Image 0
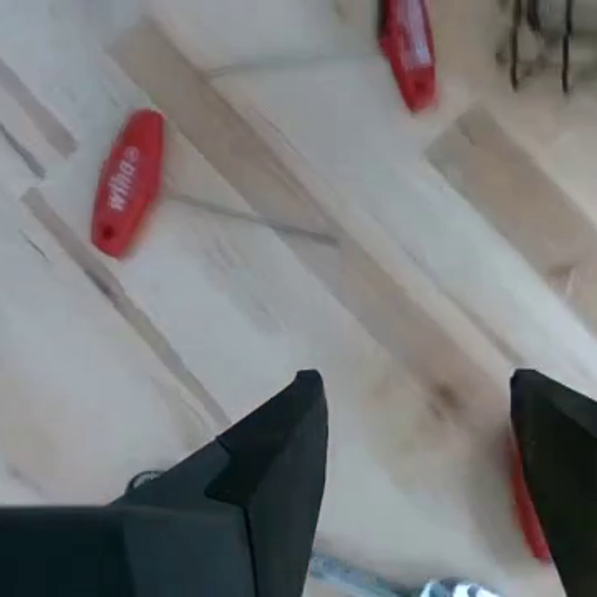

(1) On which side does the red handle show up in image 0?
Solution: left
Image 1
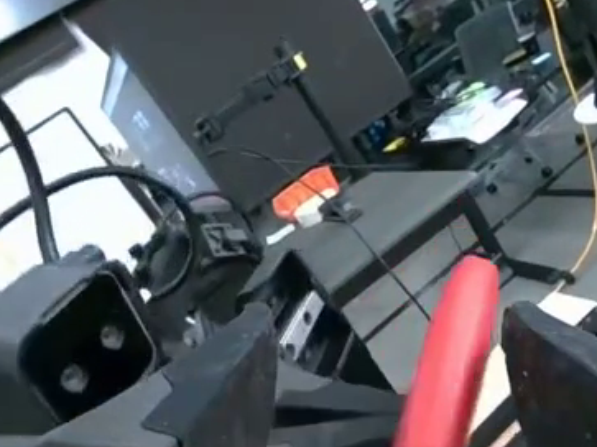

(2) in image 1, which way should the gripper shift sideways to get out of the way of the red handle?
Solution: left
